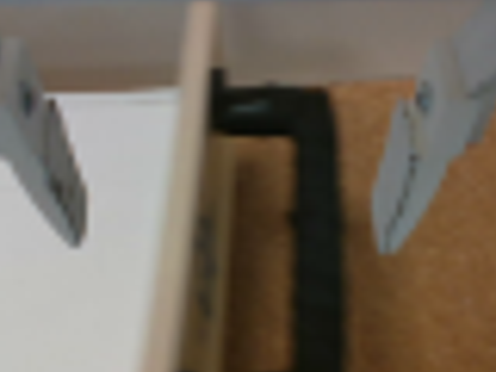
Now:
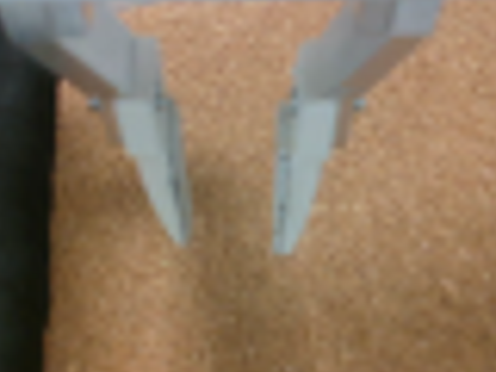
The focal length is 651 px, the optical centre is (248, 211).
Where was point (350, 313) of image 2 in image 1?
[454, 327]
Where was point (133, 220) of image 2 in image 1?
hidden
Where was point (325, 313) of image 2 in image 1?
[437, 324]
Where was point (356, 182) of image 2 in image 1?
[463, 240]
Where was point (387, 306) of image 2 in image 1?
[479, 326]
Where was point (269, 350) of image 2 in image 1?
[399, 343]
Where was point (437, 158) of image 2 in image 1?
out of view
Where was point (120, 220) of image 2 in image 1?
hidden
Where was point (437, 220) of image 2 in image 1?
out of view
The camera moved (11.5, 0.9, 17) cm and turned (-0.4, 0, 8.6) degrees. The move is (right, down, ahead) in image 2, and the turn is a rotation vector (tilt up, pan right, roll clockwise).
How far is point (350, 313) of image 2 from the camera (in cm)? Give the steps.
Match in image 1: (454, 327)
Lens distortion: small
Corrected for the turn = (454, 327) rotated by (0.4, 0, -8.6) degrees = (468, 290)
Disparity in x = 468 - 350 = 118 px
Pixels from centre = 468 - 248 = 220 px
Depth = (focal length * move right - pixels from centre * move ahead) / disparity = (651 * 11.5 - 220 * 17) / 118 = (7486.5 - 3740) / 118 = 3746.5 / 118 = 31.8 cm
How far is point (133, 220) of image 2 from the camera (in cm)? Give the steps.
Match in image 1: hidden, so can't triangulate
Estimated depth: about 36.7 cm
